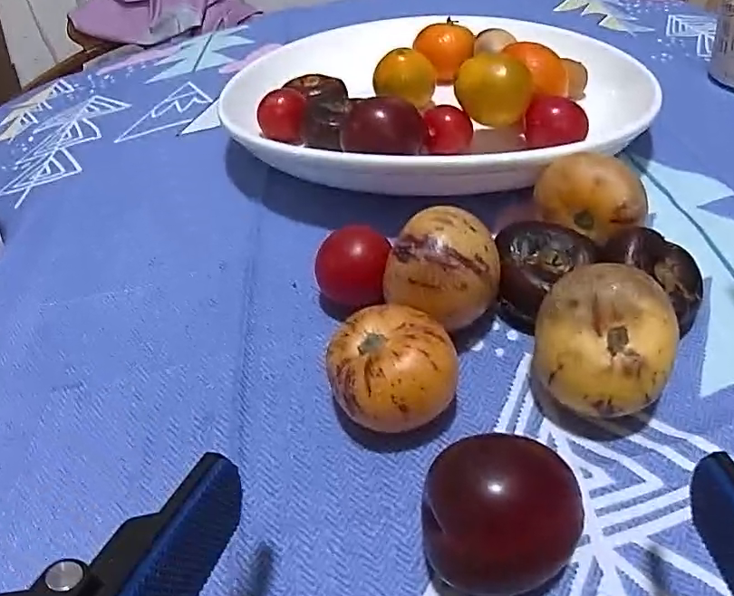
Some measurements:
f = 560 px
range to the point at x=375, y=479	0.158 m
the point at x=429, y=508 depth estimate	0.118 m
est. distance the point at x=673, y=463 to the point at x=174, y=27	1.127 m
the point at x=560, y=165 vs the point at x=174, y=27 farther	the point at x=174, y=27
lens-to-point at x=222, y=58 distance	0.476 m
